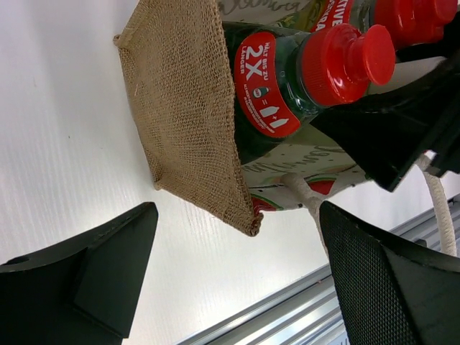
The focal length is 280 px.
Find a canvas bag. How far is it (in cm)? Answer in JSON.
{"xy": [169, 43], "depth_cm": 16.1}
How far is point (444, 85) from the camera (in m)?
0.118
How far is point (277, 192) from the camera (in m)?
0.158
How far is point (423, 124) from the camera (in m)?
0.135
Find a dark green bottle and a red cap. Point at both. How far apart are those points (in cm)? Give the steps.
Dark green bottle: pixel (291, 73), depth ≈ 11.4 cm
Red cap: pixel (342, 59), depth ≈ 10.0 cm
Offset in the image plane ≈ 1.6 cm
Depth offset = 11.4 − 10.0 = 1.4 cm
Total distance = √(offset in the image plane² + depth offset²) = √(1.6² + 1.4²) = 2.1 cm
